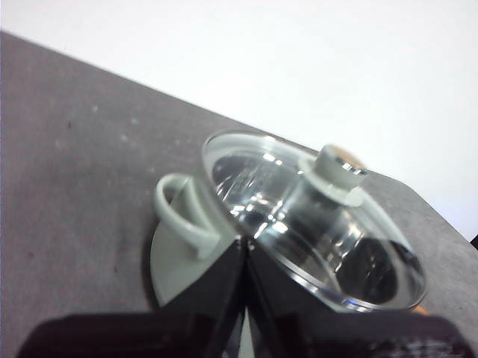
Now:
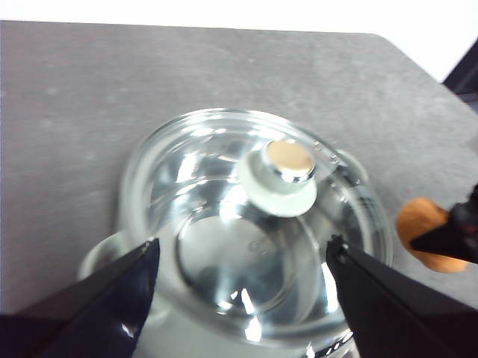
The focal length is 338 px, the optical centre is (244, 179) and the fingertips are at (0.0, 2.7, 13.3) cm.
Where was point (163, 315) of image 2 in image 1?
[217, 237]
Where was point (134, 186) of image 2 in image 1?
[210, 154]
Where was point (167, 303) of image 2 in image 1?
[226, 227]
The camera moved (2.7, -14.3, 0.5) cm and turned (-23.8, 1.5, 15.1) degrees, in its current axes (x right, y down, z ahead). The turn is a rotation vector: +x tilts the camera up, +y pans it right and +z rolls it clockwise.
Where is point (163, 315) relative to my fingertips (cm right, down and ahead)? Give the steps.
Same point in image 1: (217, 237)
Lens distortion: small
With the camera's turn undone = (217, 237) rotated by (23.8, -1.5, -15.1) degrees = (205, 102)
Disparity in y = 102 - 315 = -213 px
Pixels from centre = 102 - 179 = -77 px
Depth = (focal length · move down - pixels from centre · move ahead) / disparity = (338 · (-14.3) - (-77) · 0.5) / (-213) = (-4833.4 - (-38.5)) / (-213) = -4794.9 / (-213) = 22.5 cm
Right of the camera = (x - centre x) · depth / focal length = (163 - 244) · 22.5 / 338 = -5.4 cm
Down from the camera = (y - centre y) · depth / focal length = (315 - 179) · 22.5 / 338 = 9.1 cm
From the fingertips = (right, down, depth) - fingertips = (-5.4, 9.1, 22.5) - (0.0, 2.7, 13.3) = (-5.4, 6.4, 9.2) cm
Between the fingers? no
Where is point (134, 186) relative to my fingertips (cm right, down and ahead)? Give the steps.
Same point in image 1: (210, 154)
Lens distortion: small
With the camera's turn undone = (210, 154) rotated by (23.8, -1.5, -15.1) degrees = (170, 14)
Disparity in y = 14 - 186 = -172 px
Pixels from centre = 14 - 179 = -165 px
Depth = (focal length · move down - pixels from centre · move ahead) / disparity = (338 · (-14.3) - (-165) · 0.5) / (-172) = (-4833.4 - (-82.5)) / (-172) = -4750.9 / (-172) = 27.6 cm
Right of the camera = (x - centre x) · depth / focal length = (134 - 244) · 27.6 / 338 = -9.0 cm
Down from the camera = (y - centre y) · depth / focal length = (186 - 179) · 27.6 / 338 = 0.6 cm
From the fingertips = (right, down, depth) - fingertips = (-9.0, 0.6, 27.6) - (0.0, 2.7, 13.3) = (-9.0, -2.1, 14.3) cm
Between the fingers? no
